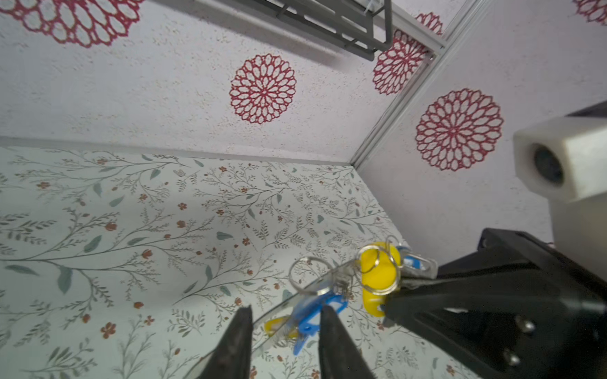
(1) i need the depth for the point at (205, 147)
Solution: about 23.2 in
(2) checking depth order, the point at (470, 174) or the point at (411, 180) nearer the camera?
Solution: the point at (470, 174)
(3) From the point at (411, 180), how far is the point at (205, 147)?
Solution: about 25.0 in
(4) What is the distance between the camera and the point at (171, 54)?
Solution: about 16.4 in
(5) The point at (470, 174) is how far from the point at (107, 250)?
Solution: about 32.2 in
(6) Identify the one closer to the camera: the point at (164, 302) or the point at (75, 112).
Solution: the point at (164, 302)
(7) Estimate the distance that separates the point at (171, 54) and the point at (75, 112).
Solution: about 8.4 in
